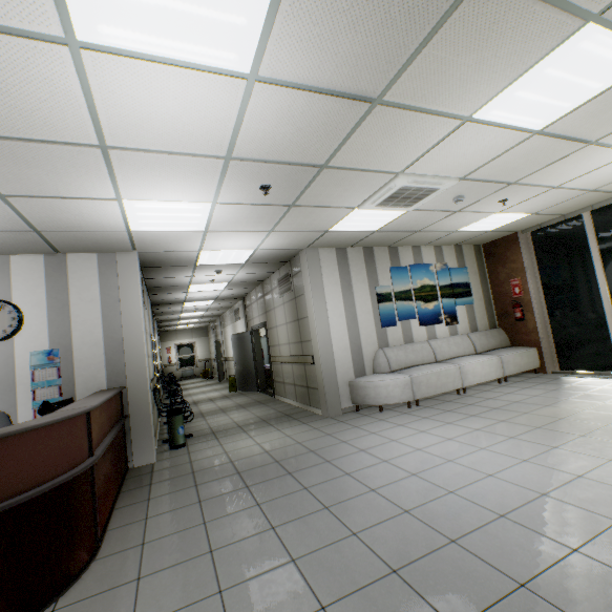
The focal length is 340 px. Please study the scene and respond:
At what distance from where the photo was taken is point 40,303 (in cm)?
496

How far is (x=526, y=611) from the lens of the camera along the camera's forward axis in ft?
5.55

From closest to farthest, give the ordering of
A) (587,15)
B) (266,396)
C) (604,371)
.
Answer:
1. (587,15)
2. (604,371)
3. (266,396)

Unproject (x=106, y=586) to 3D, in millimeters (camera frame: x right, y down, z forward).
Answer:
(-1402, 1972, 2431)

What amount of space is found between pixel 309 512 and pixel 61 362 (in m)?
4.18

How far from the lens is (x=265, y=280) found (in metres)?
9.48

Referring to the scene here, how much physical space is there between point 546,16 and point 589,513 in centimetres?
335

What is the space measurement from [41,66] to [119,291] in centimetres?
384

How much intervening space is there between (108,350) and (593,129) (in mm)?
6807

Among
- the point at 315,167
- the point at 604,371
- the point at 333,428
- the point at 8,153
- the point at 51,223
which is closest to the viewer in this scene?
the point at 8,153

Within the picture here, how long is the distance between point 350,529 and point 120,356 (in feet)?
13.9

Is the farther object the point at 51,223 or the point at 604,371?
the point at 604,371

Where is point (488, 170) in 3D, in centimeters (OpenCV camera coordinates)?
(231, -172, 417)

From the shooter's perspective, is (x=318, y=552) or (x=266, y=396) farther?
(x=266, y=396)

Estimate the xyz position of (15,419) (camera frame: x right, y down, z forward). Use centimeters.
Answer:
(-394, 153, 468)

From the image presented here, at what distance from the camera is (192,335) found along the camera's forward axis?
896 inches

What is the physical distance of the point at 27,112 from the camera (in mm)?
2311

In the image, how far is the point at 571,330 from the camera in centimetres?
701

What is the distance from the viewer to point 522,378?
7.25 meters

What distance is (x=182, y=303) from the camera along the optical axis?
11.6 metres

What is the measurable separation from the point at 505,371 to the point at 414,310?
2.27m

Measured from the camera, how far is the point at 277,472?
4.02 metres
